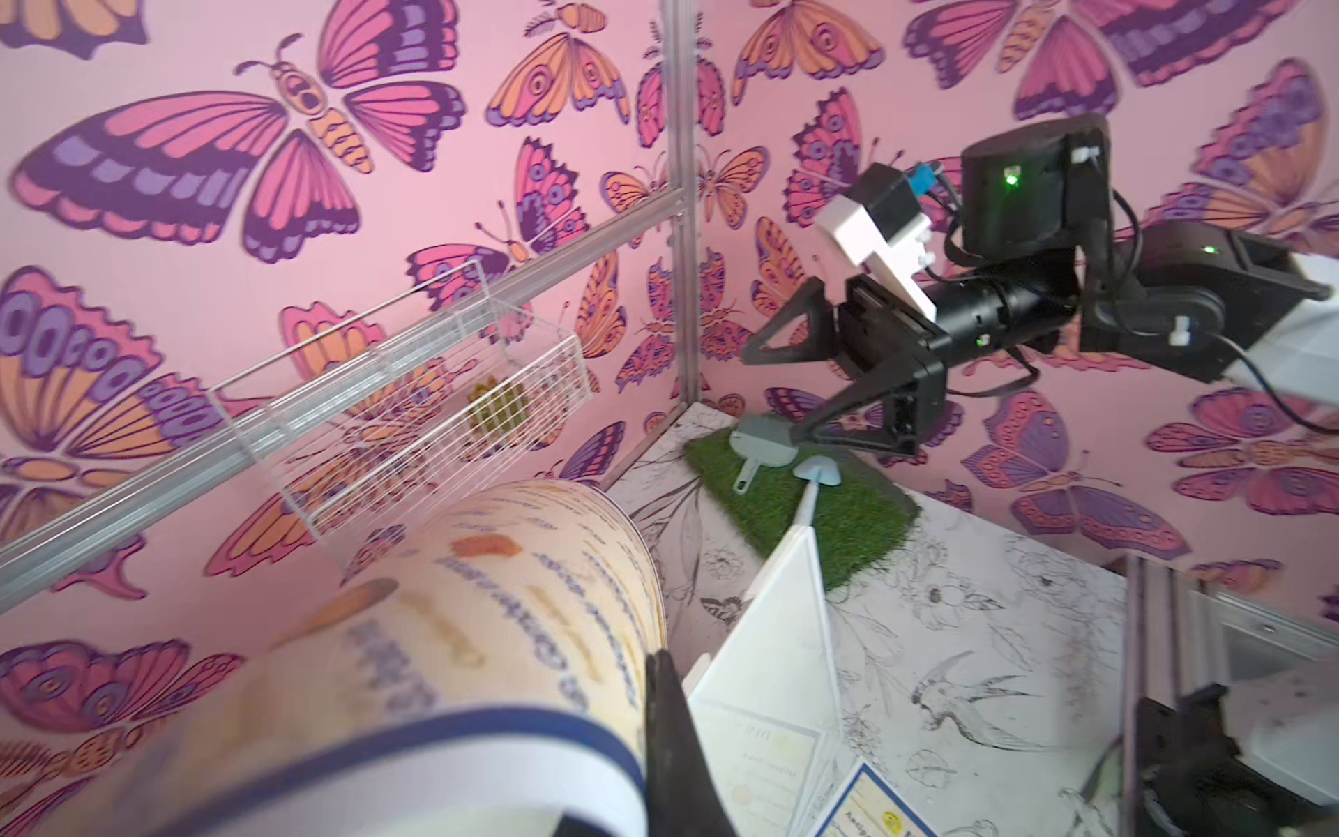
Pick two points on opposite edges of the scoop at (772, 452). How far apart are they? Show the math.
True span ≈ 10.2 cm
Edges: (739, 455), (797, 451)
Span in the image = √((797 − 739)² + (455 − 451)²) = 58 px
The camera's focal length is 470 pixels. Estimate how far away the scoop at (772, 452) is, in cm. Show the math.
Depth = focal length × true span ÷ span in the image = 470 × 10.2 ÷ 58 = 82.7 cm
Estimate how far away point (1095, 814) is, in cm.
47.1
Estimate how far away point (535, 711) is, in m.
0.062
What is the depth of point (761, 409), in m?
0.960
